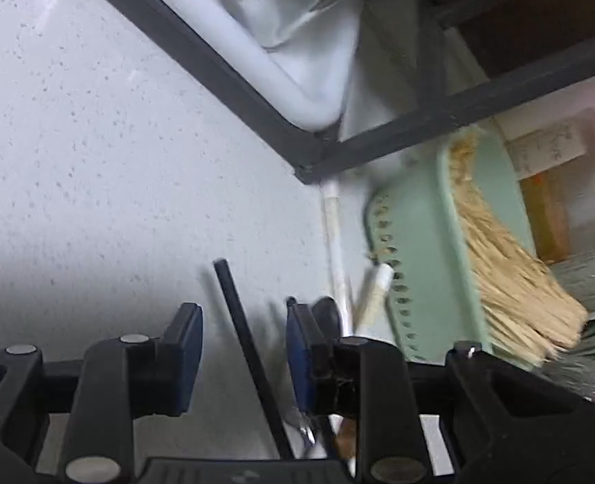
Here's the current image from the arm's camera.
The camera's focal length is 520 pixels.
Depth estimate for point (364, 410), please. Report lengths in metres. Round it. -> 0.08 m.
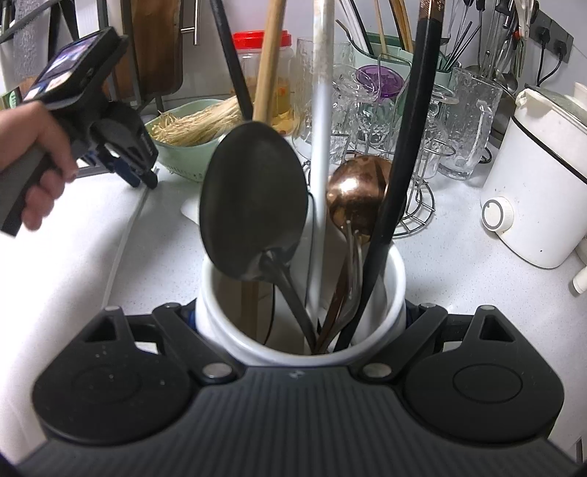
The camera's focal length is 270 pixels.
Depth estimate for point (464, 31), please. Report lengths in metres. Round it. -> 0.33 m.
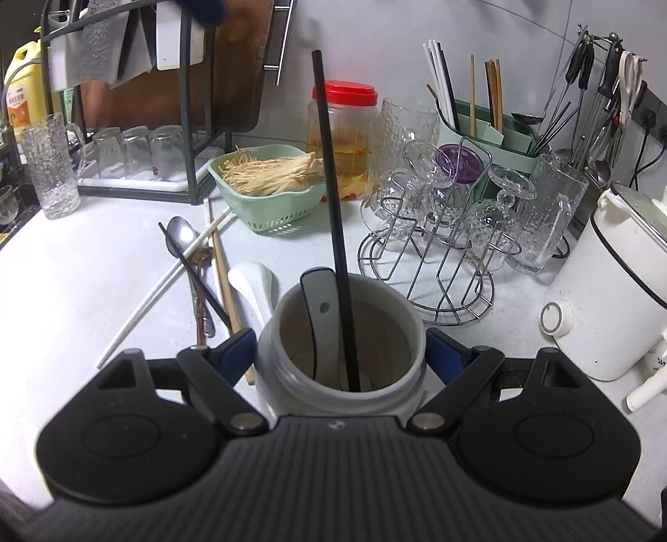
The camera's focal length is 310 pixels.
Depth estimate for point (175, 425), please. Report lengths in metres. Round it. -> 0.05 m.
